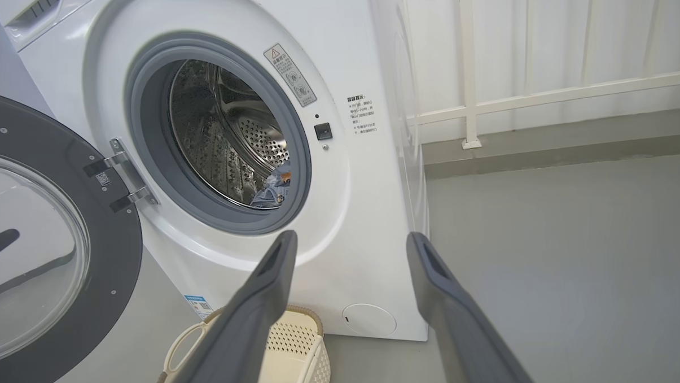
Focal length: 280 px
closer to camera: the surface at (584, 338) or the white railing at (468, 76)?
the surface at (584, 338)
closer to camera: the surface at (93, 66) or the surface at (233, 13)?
the surface at (233, 13)
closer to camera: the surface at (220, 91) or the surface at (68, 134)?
the surface at (68, 134)
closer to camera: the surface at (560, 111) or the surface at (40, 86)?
the surface at (40, 86)
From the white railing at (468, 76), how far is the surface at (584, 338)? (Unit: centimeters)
85.7 centimetres
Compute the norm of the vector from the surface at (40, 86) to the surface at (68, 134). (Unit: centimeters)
13.1 centimetres
